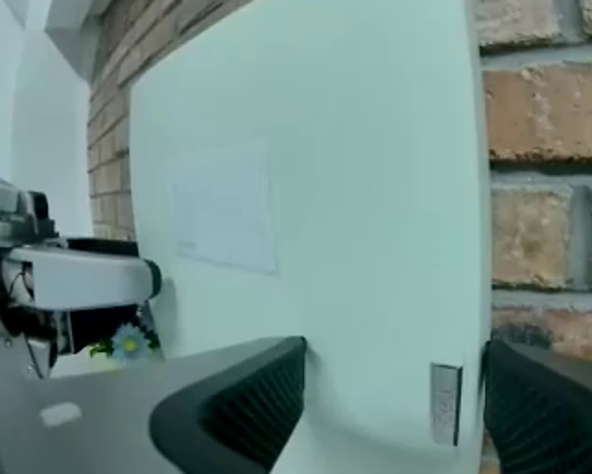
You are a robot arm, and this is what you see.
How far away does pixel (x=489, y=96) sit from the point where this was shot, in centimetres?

~9.4 cm

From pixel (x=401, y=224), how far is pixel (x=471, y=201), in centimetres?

~2.0 cm

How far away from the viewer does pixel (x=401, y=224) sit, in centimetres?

~7.2 cm

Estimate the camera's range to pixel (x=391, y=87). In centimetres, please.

~6.6 cm

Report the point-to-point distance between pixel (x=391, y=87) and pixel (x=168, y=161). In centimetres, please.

~11.9 cm

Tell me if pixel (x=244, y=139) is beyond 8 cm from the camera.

yes

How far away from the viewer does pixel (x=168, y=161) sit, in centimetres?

~14.3 cm

